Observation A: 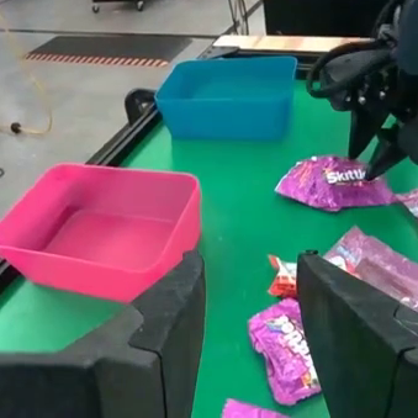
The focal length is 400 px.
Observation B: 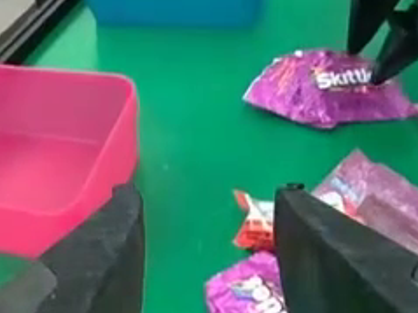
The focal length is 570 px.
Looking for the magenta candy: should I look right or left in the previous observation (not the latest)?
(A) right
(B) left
(A)
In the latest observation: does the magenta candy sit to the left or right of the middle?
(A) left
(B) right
(B)
